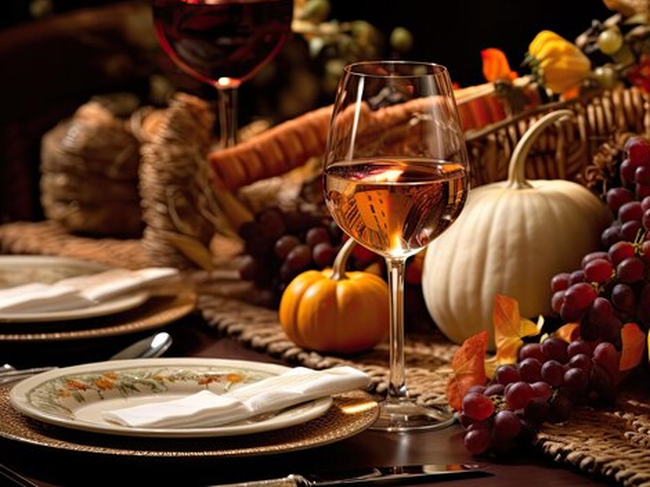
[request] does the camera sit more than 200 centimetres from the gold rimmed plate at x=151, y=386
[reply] No
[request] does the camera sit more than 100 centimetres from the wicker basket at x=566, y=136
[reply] Yes
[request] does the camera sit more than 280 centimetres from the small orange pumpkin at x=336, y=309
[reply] No
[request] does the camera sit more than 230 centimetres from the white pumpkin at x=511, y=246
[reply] No
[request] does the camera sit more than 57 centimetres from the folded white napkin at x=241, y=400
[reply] Yes
